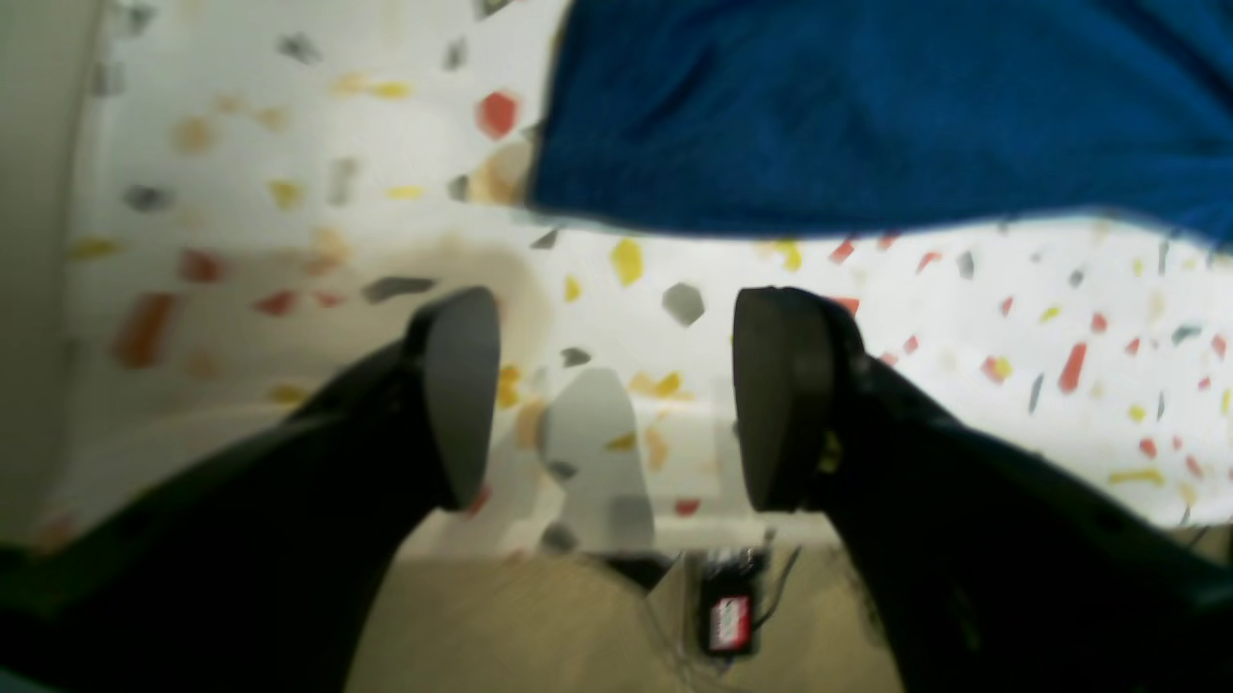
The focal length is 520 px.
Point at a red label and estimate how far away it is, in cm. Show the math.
Pixel: (726, 621)
Edges: (730, 597), (730, 651)
Size in pixels = 651 − 597 = 54 px
Actual size ≈ 10.5 cm
Depth = focal length × actual size / size in pixels = 520 × 10.5 / 54 = 101.1 cm
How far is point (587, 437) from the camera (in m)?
0.17
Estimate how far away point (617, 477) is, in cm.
16.1
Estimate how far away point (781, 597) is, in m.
1.04
